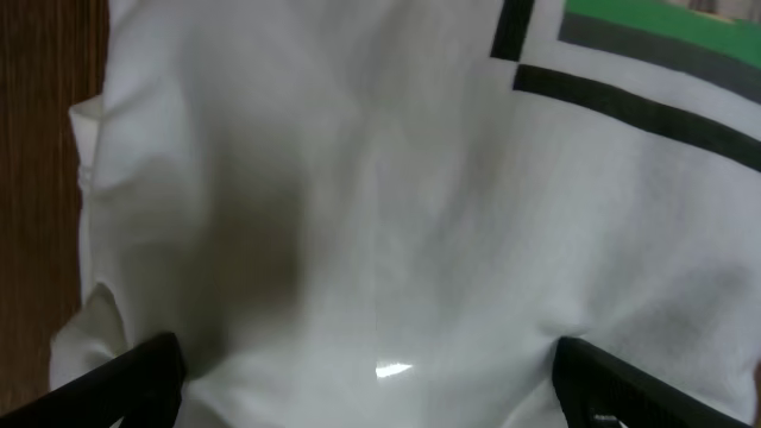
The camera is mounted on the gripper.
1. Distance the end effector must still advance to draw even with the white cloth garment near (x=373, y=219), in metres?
0.010 m
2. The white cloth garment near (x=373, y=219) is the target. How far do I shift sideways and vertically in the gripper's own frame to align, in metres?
left 0.001 m, up 0.032 m
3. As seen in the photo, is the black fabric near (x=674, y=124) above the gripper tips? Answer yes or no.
yes
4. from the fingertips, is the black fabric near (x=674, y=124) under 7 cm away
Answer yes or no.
no
